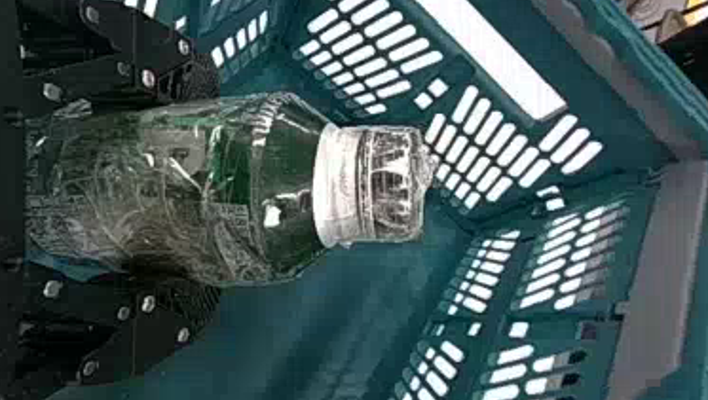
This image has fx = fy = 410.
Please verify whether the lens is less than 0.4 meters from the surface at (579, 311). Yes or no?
Yes
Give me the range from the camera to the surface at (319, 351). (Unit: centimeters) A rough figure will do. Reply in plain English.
Seen from the camera, the surface at (319, 351) lies at a depth of 36 centimeters.
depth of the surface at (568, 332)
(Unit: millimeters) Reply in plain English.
In camera coordinates, the surface at (568, 332) has a depth of 245 millimeters.
